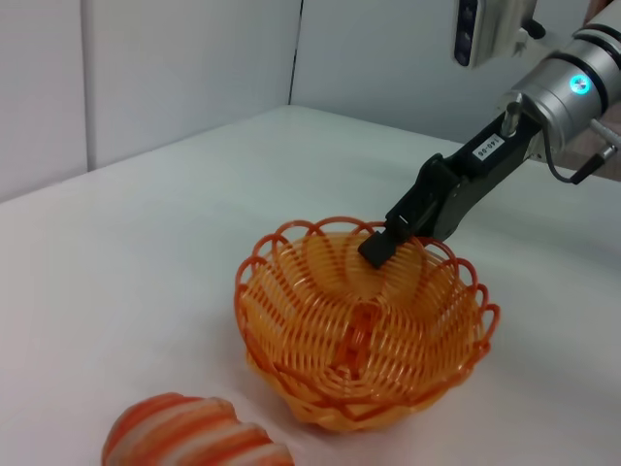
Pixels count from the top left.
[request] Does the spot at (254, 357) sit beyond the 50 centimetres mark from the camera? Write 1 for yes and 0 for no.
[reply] 0
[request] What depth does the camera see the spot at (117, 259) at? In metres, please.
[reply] about 0.399 metres
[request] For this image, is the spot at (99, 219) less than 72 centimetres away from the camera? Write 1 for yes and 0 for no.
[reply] 1
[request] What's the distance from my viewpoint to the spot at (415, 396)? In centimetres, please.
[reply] about 25.5 centimetres
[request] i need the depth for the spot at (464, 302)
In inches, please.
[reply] about 13.2 inches
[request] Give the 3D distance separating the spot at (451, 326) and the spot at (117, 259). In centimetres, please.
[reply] about 22.1 centimetres
